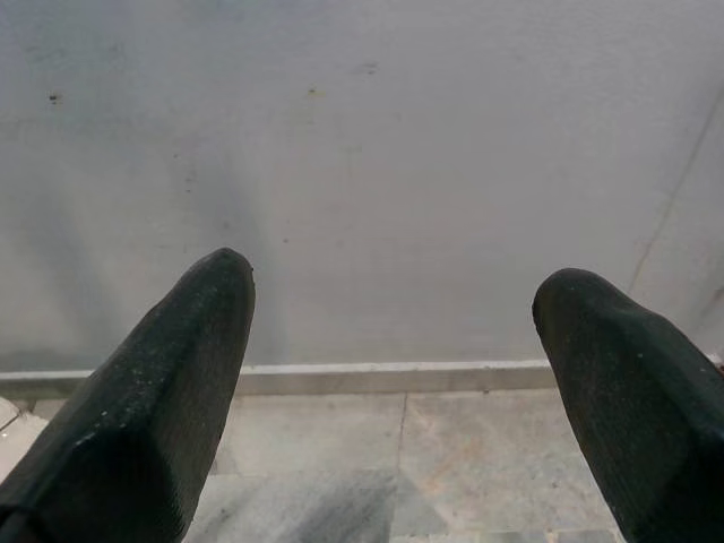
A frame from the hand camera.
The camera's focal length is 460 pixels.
The scene depth at the spot at column 276, row 236 is 72cm.
The distance from the spot at column 332, row 57 to the spot at column 276, row 236 is 29cm.
A string stretched from the spot at column 535, row 172 to the spot at column 39, row 335 would measure 91cm.
As far as I can tell, the spot at column 36, row 344 is 86cm from the camera.
Straight-line distance, the spot at column 362, row 497 to the spot at column 36, row 344: 67cm.
The spot at column 39, row 335 is more remote from the camera than the spot at column 332, row 57 by 30cm.
The camera is separated from the spot at column 577, row 353 by 8cm.
From where the picture was taken, the spot at column 535, row 172 is about 66cm away.
